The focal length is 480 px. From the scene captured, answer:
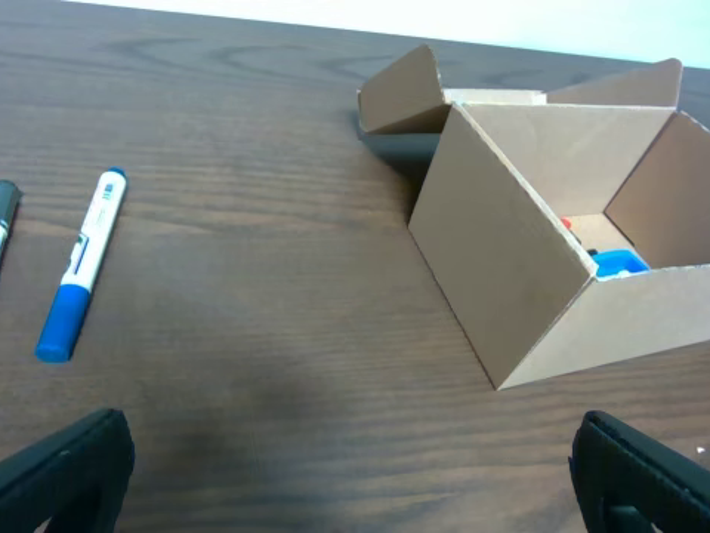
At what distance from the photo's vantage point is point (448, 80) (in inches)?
21.28

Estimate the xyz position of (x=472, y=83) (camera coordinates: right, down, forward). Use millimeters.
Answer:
(133, -208, 547)

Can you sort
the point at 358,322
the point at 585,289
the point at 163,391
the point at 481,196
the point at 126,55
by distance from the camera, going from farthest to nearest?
the point at 126,55
the point at 358,322
the point at 481,196
the point at 163,391
the point at 585,289

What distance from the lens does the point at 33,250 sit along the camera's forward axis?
0.268m

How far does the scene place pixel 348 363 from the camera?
261mm

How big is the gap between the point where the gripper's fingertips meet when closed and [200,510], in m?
0.138

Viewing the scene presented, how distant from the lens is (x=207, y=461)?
0.211m

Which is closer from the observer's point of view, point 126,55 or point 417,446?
point 417,446

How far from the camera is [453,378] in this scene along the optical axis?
10.56 inches

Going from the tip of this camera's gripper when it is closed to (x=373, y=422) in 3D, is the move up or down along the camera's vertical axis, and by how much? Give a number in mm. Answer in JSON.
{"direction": "down", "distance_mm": 44}

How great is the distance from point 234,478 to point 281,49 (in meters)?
0.443

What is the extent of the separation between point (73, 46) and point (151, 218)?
24.8 cm

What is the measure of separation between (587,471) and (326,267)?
229 millimetres

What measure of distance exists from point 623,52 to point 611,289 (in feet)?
2.177

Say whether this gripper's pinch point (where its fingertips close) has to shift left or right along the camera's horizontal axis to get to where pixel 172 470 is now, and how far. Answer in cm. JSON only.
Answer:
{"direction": "left", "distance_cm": 7.7}

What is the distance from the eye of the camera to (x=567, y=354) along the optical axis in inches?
10.19

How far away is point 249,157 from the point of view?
1.212 feet

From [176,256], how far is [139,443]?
11.5 cm

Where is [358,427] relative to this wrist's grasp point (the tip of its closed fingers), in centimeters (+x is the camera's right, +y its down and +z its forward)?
(0.4, 4.6, 14.3)

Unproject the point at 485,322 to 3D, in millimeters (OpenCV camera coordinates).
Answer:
(73, 31, 270)

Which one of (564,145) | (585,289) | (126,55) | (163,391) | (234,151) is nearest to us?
(585,289)

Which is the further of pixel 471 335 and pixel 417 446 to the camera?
pixel 471 335

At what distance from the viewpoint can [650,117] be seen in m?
0.344

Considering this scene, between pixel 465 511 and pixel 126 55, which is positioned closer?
pixel 465 511

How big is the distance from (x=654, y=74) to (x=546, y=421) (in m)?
0.269

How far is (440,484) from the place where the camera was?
0.741ft

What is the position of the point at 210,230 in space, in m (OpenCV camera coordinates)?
(-0.093, -0.023, 0.308)
